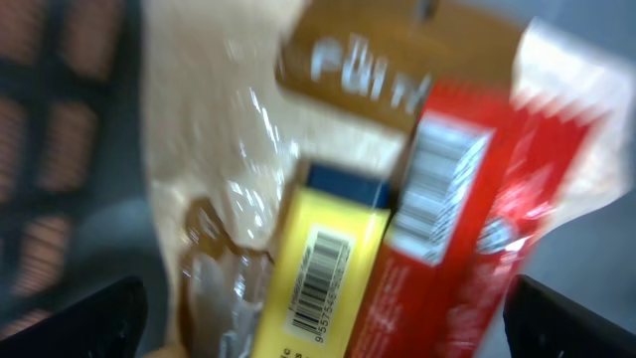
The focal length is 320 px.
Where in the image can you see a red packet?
[448,219]

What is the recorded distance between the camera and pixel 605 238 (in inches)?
4.91

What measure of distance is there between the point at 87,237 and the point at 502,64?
15.6 centimetres

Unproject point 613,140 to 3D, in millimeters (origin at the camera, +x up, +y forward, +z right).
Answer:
(14, 117, 108)

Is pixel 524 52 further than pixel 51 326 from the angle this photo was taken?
Yes

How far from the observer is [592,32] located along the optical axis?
11.2cm

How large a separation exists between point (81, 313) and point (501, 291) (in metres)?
0.097

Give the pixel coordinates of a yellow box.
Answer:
(318, 278)

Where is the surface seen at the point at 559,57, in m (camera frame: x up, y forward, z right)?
(0.043, 0.111, 0.084)

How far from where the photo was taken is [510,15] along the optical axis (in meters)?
0.112

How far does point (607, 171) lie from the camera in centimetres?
11.9

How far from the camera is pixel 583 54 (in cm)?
11.2

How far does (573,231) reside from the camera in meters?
0.125

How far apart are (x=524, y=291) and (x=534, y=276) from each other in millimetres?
63

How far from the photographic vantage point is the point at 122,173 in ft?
0.389

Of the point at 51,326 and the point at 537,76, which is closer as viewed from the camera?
the point at 51,326

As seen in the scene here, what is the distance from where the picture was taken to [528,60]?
108mm

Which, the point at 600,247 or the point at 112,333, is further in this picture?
the point at 600,247

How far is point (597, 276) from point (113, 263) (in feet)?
0.622

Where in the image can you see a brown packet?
(398, 60)
